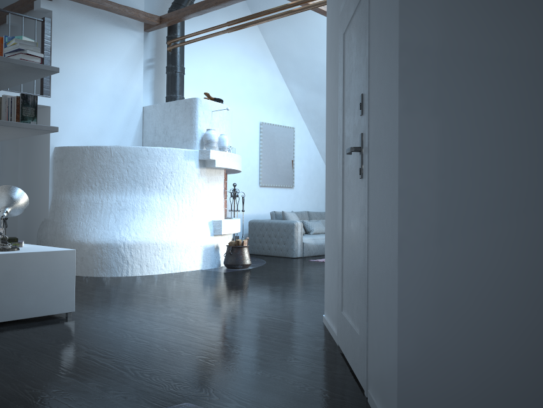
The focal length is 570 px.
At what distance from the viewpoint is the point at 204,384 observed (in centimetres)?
272

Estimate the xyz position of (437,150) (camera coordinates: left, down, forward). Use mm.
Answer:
(-556, -179, 1881)

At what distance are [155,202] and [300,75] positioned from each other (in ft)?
15.4

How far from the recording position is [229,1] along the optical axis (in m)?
7.30

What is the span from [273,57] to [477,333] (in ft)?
31.3

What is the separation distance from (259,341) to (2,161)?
5747 mm

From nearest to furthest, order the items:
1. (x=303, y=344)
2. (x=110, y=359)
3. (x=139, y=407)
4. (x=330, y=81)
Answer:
(x=139, y=407), (x=110, y=359), (x=303, y=344), (x=330, y=81)

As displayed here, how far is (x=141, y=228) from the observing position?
6.94 m

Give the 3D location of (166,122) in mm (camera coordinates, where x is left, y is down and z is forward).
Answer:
(1484, -1157, 8016)

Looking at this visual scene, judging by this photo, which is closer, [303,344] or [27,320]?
[303,344]

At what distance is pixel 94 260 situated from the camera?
6.72 m

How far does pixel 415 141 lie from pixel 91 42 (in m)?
6.84

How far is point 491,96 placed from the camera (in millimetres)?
1760

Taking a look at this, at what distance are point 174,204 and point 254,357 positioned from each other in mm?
4383

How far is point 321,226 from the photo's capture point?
34.3 ft

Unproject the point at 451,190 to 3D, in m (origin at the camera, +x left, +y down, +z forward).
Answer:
(-0.59, -0.04, 1.85)

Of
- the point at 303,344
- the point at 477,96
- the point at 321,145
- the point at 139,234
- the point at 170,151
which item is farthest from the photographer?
the point at 321,145

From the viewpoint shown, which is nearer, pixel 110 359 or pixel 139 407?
pixel 139 407

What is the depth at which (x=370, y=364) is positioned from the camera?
8.08ft

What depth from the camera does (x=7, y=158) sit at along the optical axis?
309 inches

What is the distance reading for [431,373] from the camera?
189cm

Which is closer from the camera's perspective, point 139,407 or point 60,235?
point 139,407

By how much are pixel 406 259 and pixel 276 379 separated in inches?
45.6
